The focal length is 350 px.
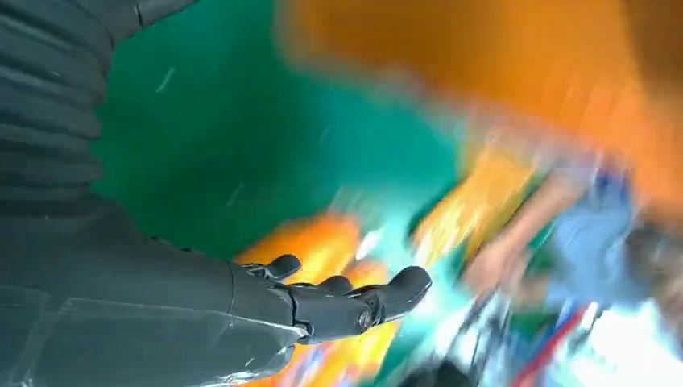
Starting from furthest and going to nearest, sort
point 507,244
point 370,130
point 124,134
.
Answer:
point 507,244 → point 370,130 → point 124,134

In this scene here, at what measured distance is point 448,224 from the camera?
19.68 inches

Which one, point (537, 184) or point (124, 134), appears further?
point (537, 184)

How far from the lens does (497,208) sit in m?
0.581

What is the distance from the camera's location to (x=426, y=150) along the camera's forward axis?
0.389m

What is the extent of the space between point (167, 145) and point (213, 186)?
0.046 meters

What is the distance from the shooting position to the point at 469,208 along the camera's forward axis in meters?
0.518

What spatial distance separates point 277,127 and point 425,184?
8.90 inches

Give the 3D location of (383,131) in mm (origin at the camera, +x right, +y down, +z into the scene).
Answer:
(40, -62, 332)

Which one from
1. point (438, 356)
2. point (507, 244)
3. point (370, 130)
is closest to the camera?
point (370, 130)

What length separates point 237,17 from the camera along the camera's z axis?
20.5 cm

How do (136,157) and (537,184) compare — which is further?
(537,184)

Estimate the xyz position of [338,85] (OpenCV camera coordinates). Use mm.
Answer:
(-2, -86, 274)

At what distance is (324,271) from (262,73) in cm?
15.9

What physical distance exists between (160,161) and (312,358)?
0.798 ft

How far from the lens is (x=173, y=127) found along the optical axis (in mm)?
215

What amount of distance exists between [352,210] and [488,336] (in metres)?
0.980

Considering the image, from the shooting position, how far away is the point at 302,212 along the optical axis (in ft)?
1.059

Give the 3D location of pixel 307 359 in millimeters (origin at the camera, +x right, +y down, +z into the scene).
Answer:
(-34, 163, 348)

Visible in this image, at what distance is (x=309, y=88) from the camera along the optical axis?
259 millimetres

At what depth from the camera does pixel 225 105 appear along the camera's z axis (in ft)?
0.748

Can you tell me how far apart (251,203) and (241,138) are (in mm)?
59

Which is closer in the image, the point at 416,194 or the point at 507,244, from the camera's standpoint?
the point at 416,194
